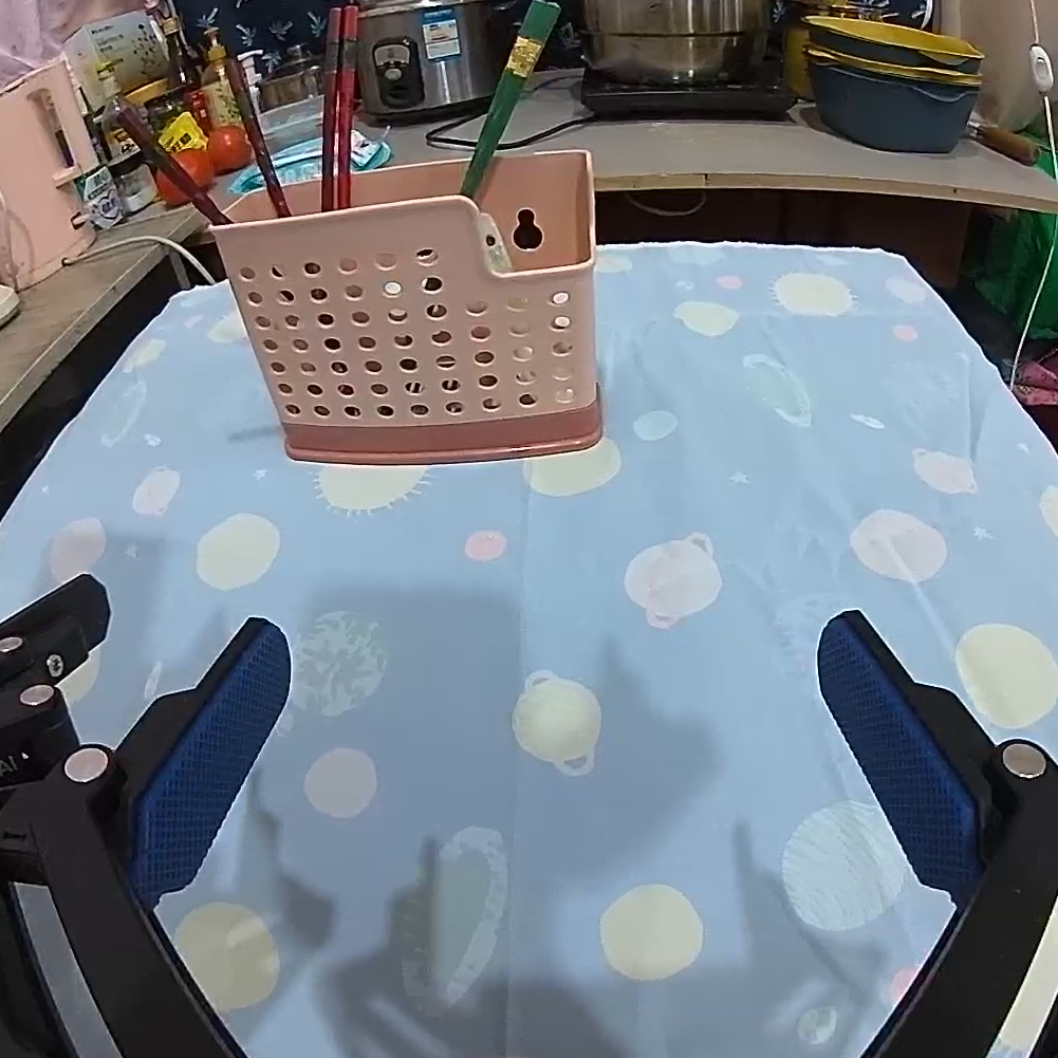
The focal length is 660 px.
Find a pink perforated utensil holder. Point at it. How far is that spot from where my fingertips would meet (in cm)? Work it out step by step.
Where the fingertips would meet: pixel (560, 622), depth ≈ 12.9 cm
Pink perforated utensil holder: pixel (389, 345), depth ≈ 30.9 cm
Ahead = object depth − fingertip depth = 30.9 − 12.9 = 18.0 cm
Right of the fingertips ≈ -8.2 cm
Down from the fingertips ≈ -8.4 cm
Distance = √(ahead² + right² + down²) = √(18.0² + (-8.2)² + (-8.4)²) = 21.5 cm
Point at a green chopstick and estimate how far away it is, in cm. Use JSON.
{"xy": [541, 15], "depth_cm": 25.8}
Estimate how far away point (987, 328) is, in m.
0.790
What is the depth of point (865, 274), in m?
0.476
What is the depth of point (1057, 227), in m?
0.659
